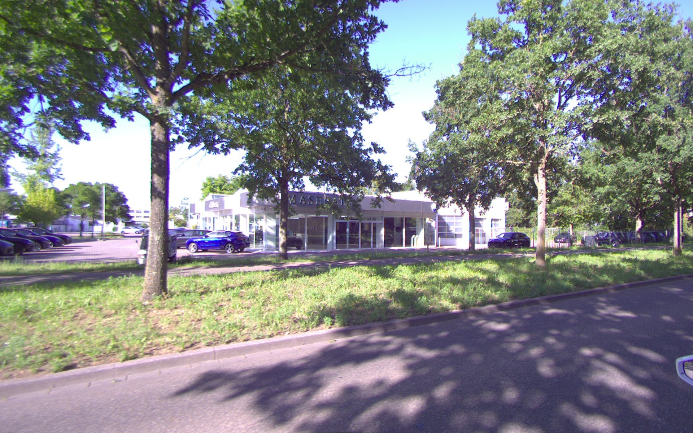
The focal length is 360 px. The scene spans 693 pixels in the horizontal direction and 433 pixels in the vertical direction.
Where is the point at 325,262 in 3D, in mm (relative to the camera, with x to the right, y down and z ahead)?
(-851, 1477, 12729)

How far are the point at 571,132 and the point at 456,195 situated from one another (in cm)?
805

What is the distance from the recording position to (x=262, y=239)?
27787mm

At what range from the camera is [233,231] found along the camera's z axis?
27.1 m

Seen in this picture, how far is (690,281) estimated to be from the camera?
32.2 ft

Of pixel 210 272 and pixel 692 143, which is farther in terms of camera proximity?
pixel 692 143

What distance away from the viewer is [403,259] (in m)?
13.4

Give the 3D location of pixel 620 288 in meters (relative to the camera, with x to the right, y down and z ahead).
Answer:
(6.73, 1.66, 8.81)

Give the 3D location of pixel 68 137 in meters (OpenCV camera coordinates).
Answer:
(-10.78, -3.01, 13.65)

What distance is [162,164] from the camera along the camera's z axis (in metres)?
6.55

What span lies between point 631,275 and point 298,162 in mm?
13429

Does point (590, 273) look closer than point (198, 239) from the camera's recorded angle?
Yes

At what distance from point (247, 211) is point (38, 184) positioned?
3338 centimetres

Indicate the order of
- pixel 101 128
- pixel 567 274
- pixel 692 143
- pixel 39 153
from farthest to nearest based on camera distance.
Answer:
pixel 692 143 > pixel 39 153 > pixel 101 128 > pixel 567 274

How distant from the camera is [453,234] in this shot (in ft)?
140

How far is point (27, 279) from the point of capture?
841 cm

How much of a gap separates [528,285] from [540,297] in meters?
0.93

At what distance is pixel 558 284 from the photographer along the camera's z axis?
8379 millimetres

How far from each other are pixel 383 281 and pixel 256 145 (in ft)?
29.7

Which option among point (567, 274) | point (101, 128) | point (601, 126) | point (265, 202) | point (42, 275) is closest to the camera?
point (42, 275)

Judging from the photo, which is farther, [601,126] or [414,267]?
[601,126]

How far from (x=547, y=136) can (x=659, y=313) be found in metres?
6.13

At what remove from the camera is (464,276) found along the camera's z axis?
9.52m
